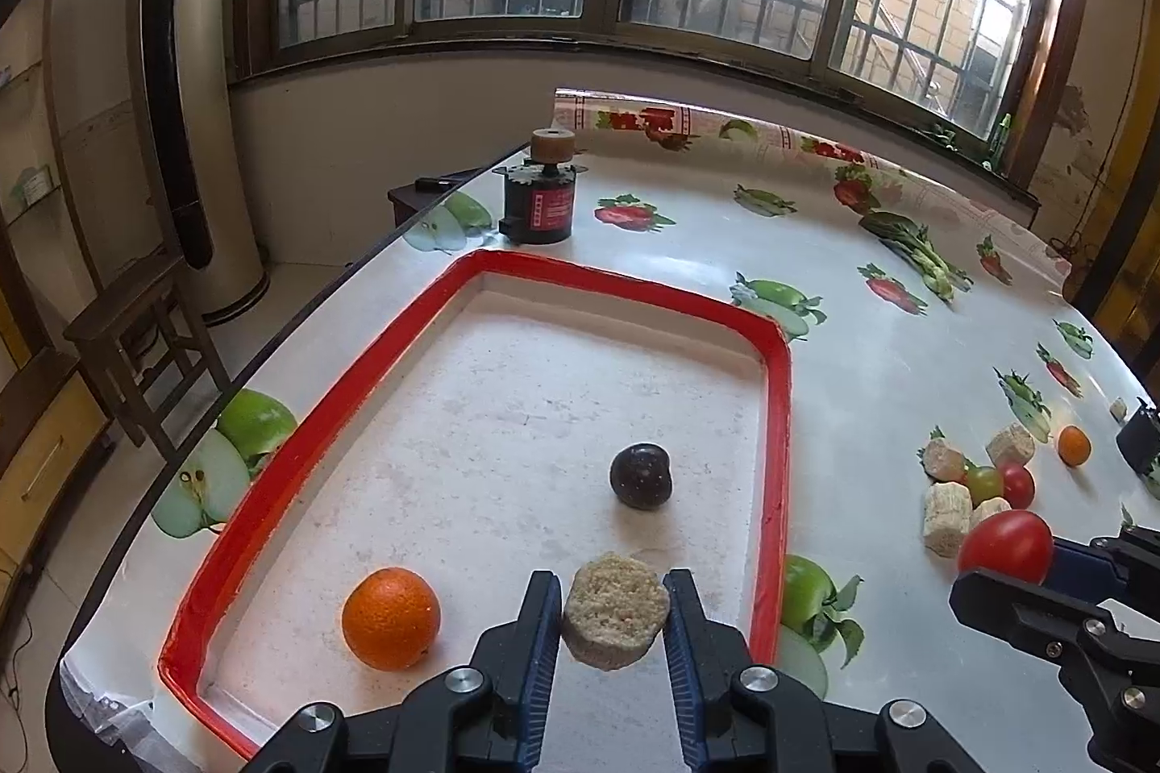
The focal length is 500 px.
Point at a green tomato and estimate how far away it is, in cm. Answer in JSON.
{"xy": [985, 483], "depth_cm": 23.6}
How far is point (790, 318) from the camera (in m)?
0.343
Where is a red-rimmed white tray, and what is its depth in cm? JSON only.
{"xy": [456, 457], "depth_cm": 22.5}
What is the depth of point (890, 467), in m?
0.258
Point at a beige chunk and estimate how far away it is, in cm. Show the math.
Location: (617, 603)
Edges: (567, 595), (659, 630)
Size in pixels = sqrt((659 - 567)^2 + (630 - 595)^2) = 98 px
Actual size: about 2.2 cm
Depth = focal length * actual size / size in pixels = 500 * 2.2 / 98 = 11.2 cm
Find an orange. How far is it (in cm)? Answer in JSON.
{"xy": [393, 610], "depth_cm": 14.2}
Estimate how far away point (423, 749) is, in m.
0.063
